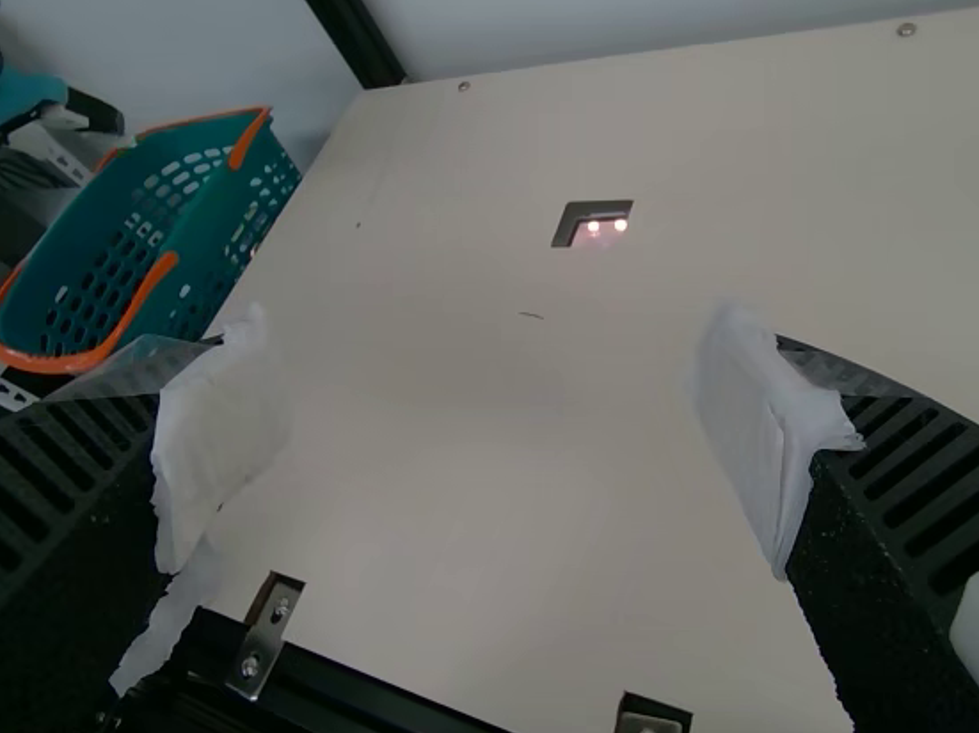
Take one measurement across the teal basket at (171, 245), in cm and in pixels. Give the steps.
True size ≈ 37.4 cm
Opposite edges: (52, 373), (264, 109)
Size in pixels = √((264 − 52)² + (373 − 109)²) = 339 px
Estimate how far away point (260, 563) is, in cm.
51.9
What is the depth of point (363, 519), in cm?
50.5
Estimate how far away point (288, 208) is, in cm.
77.2
